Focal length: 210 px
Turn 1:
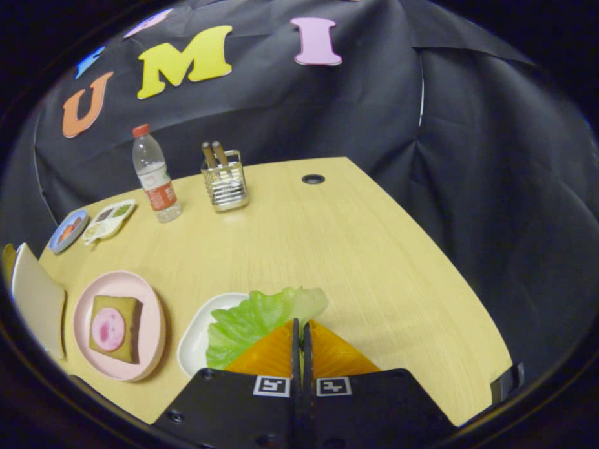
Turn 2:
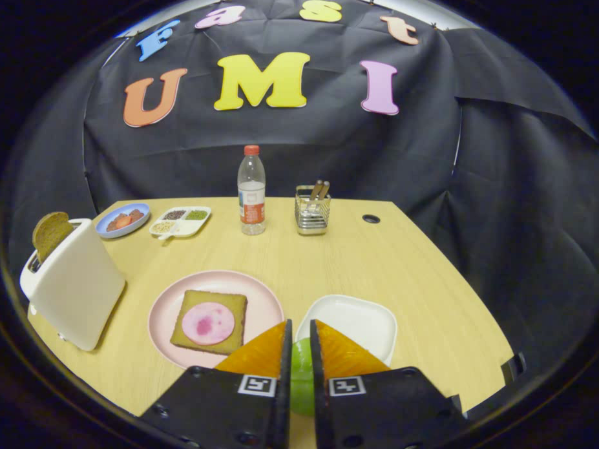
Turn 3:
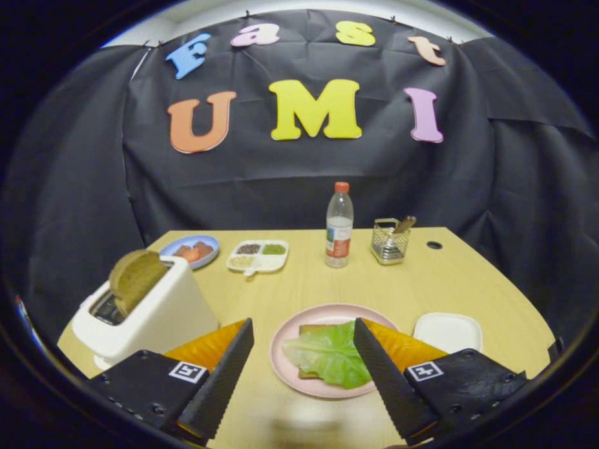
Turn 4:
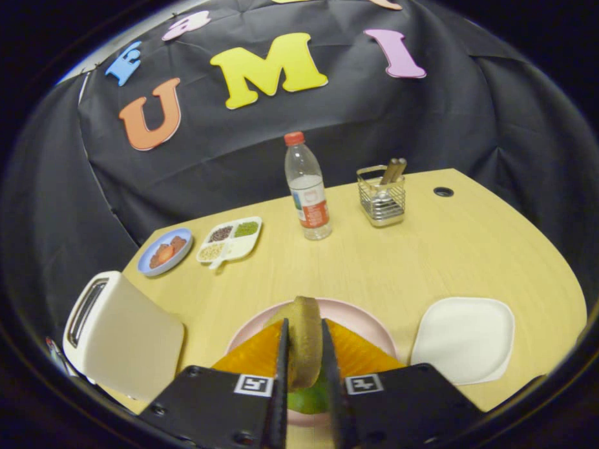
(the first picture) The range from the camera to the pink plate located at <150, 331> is 17.5 cm.
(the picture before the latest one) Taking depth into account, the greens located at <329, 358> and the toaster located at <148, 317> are 24.0 cm apart.
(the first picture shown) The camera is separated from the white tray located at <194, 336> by 18.2 cm.
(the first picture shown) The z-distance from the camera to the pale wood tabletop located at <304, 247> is 31.8 cm.
